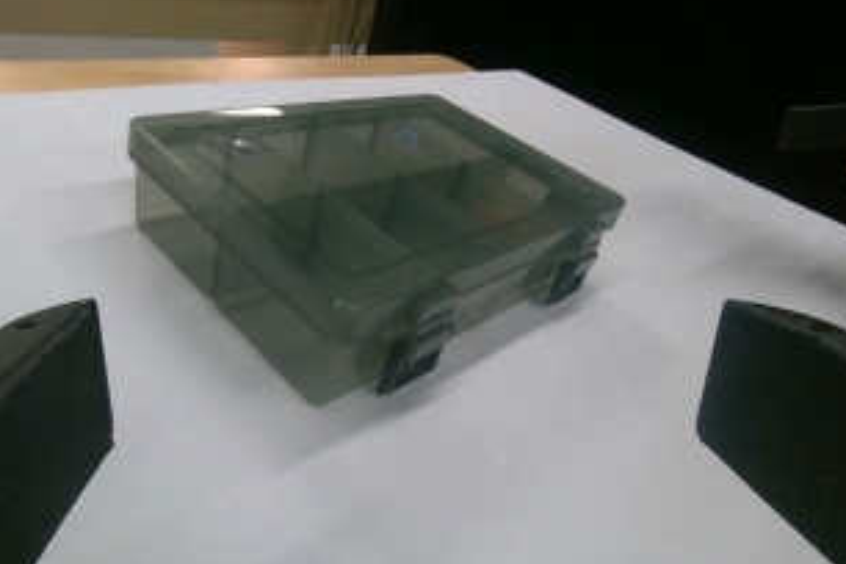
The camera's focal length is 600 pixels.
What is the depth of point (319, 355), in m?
0.19
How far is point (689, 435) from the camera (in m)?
0.24
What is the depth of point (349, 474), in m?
0.19
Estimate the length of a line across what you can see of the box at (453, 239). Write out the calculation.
True size ≈ 19.9 cm
Opposite edges: (176, 263), (611, 226)
Size in the image = √((611 - 176)² + (263 - 226)²) = 437 px
